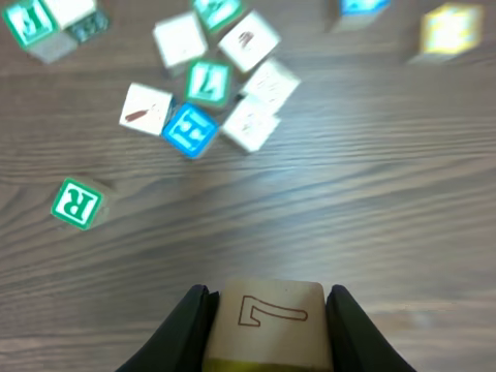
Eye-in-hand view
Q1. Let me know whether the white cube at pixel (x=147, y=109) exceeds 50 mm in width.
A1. Nope.

